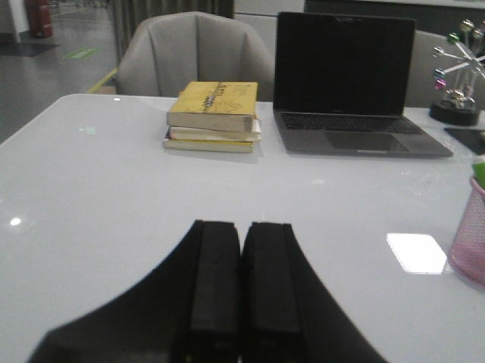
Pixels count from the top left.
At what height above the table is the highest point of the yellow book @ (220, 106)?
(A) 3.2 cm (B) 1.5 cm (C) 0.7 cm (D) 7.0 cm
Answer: D
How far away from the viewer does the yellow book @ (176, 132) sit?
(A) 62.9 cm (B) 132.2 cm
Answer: A
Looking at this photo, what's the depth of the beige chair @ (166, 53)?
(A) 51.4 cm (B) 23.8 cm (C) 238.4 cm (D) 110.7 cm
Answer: D
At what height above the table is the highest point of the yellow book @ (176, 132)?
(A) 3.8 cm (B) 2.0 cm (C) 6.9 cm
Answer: A
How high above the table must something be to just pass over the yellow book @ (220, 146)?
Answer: 1.6 cm
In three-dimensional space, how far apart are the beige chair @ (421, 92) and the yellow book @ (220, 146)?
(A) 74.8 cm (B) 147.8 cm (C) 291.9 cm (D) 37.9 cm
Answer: A
